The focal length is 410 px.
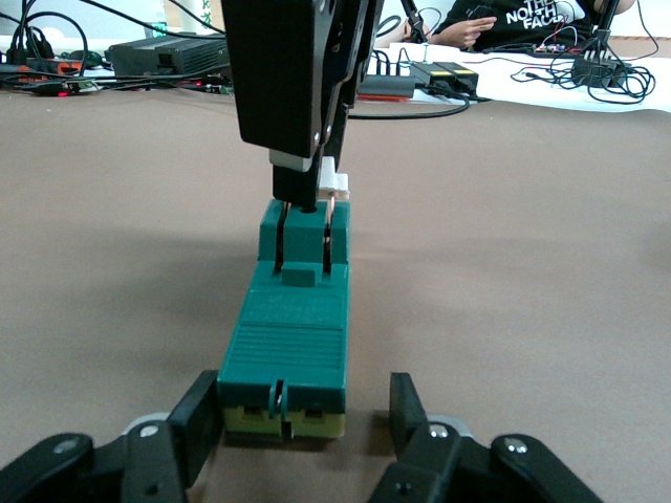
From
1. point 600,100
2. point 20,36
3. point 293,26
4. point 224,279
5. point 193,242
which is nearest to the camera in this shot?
point 293,26

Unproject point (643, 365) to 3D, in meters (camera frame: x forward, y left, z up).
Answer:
(0.179, -0.135, -0.049)

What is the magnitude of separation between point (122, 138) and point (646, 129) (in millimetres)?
604

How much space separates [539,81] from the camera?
733mm

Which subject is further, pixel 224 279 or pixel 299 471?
pixel 224 279

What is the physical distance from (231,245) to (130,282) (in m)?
0.061

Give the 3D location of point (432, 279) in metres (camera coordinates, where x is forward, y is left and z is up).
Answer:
(0.230, -0.053, -0.013)

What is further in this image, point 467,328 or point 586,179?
point 586,179

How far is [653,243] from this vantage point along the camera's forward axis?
0.873 feet

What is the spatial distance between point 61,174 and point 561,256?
39.5cm

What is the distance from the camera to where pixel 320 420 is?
140mm

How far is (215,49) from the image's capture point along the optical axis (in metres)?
0.671

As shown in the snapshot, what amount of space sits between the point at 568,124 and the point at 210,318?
50.3 cm

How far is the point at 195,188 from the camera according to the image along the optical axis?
0.326 meters

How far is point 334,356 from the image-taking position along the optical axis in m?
0.143

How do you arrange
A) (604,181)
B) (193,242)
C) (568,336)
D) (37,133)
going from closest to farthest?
(568,336) → (193,242) → (604,181) → (37,133)

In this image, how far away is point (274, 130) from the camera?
0.495 feet

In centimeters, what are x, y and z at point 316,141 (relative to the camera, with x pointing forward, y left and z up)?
(15.5, 0.9, 4.4)

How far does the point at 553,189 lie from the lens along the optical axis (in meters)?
0.337

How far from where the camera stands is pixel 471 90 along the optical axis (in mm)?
631

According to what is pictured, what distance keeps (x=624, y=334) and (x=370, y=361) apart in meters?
0.125

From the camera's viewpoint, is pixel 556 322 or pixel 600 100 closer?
pixel 556 322

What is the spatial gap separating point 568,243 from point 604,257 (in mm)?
22
